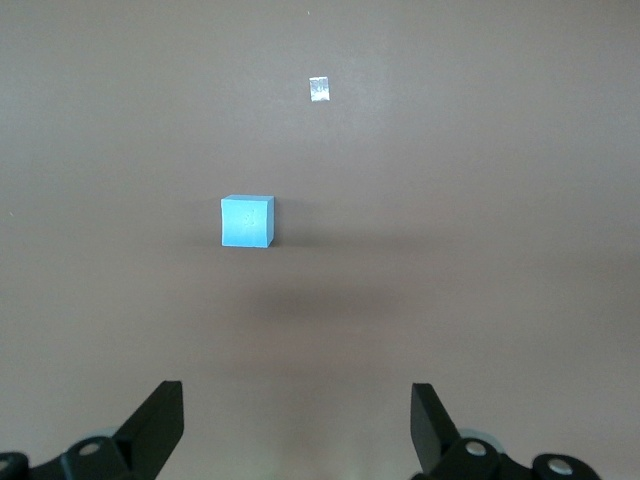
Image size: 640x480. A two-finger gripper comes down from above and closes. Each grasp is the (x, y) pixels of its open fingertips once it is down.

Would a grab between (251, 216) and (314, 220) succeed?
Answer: No

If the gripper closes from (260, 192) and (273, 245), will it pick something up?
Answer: Yes

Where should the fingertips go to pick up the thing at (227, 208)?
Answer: [[220, 218], [279, 220]]

